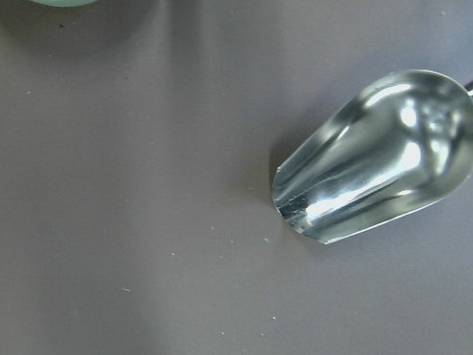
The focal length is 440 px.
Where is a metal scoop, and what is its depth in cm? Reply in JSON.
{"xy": [378, 155], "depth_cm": 32.2}
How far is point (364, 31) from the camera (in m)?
0.344
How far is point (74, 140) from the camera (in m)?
0.348
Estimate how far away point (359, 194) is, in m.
0.326
